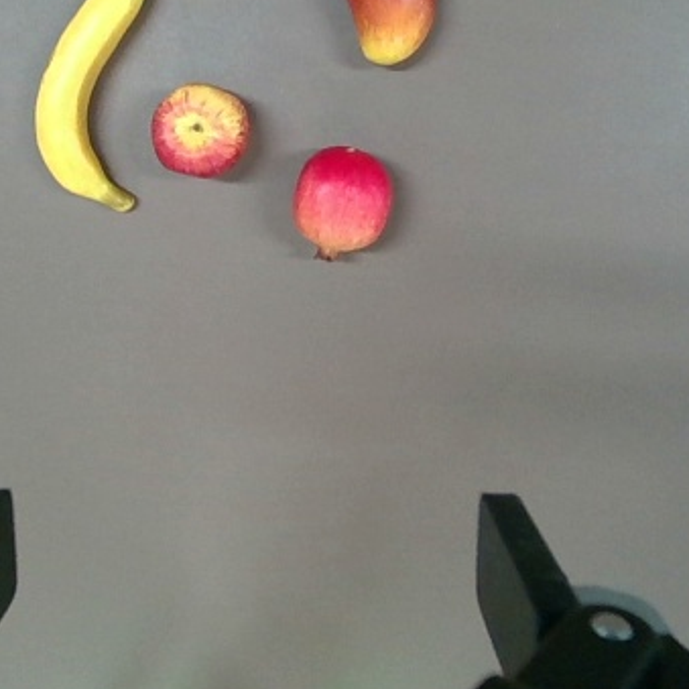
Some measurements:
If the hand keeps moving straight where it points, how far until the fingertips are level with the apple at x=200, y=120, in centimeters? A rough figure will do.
Approx. 43 cm
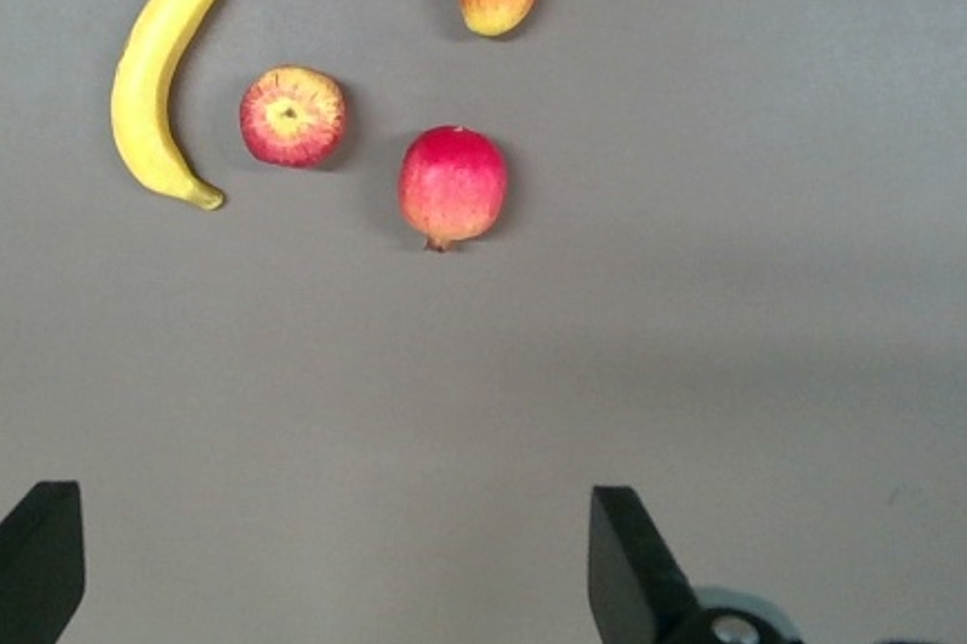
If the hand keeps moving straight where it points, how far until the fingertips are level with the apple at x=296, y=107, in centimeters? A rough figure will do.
Approx. 42 cm
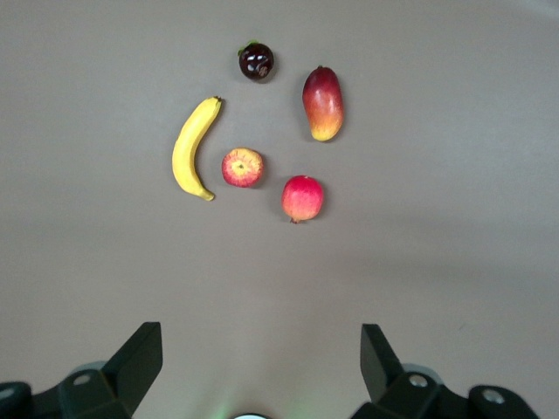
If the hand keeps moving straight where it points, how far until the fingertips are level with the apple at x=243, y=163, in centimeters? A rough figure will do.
Approx. 43 cm
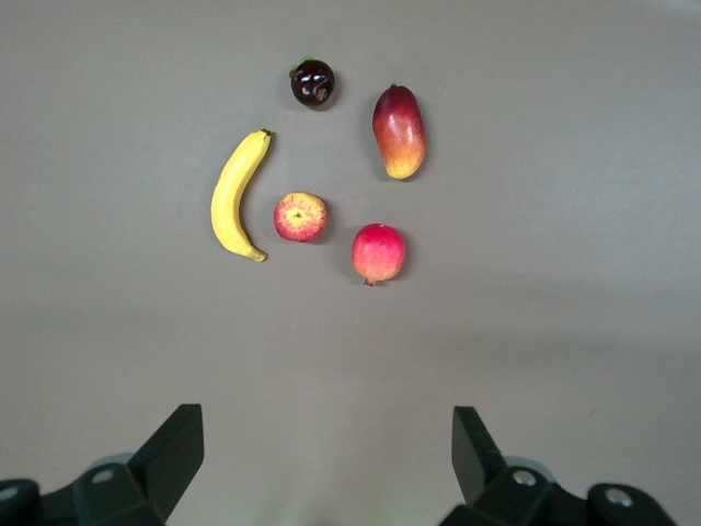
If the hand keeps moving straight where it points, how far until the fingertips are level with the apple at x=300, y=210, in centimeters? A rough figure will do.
Approx. 42 cm
